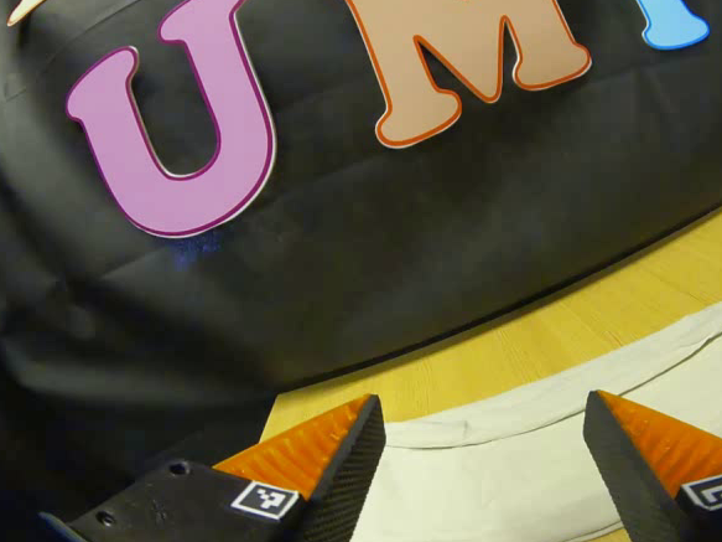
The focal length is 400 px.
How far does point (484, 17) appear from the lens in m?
0.387

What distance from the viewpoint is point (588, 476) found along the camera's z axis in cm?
24.8

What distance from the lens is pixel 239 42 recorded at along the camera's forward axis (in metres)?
0.386

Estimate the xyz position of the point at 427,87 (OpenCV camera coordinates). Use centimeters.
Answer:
(6.8, -24.6, 42.1)

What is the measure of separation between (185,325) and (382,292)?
0.306 m

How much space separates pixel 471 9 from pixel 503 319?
0.508 metres

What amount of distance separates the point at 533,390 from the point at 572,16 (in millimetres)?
558

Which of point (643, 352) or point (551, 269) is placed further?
point (551, 269)

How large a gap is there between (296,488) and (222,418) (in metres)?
0.646

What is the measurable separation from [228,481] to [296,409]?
0.576 metres

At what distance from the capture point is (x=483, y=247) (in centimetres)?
51.0

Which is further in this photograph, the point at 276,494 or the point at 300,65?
the point at 300,65

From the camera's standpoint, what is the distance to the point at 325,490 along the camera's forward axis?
0.090 metres

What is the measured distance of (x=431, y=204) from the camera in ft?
1.585

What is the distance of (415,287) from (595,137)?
0.343 metres

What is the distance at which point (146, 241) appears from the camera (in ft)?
1.614

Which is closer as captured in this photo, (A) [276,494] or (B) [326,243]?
(A) [276,494]

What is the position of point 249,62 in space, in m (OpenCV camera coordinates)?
(-0.151, -0.264, 0.399)

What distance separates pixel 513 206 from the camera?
482 millimetres

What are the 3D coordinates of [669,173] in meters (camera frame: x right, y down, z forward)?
(0.456, -0.163, 0.445)

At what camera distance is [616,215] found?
1.577 ft
